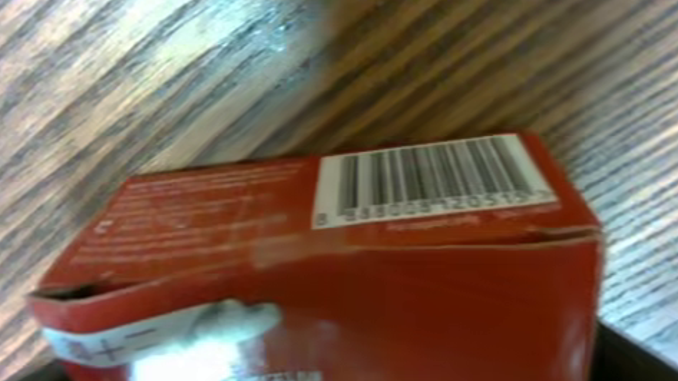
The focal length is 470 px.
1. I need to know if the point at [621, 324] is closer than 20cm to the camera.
Yep
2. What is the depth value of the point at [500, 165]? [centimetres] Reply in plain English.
The z-distance from the camera to the point at [500, 165] is 6.8cm.
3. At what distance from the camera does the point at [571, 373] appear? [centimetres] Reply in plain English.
The point at [571, 373] sits 6.1cm from the camera.
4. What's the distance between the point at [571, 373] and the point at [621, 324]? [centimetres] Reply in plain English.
The 3D distance between the point at [571, 373] and the point at [621, 324] comes to 4.6cm.
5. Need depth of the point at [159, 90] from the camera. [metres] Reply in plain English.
Seen from the camera, the point at [159, 90] lies at a depth of 0.076m.
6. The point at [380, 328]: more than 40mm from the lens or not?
Yep
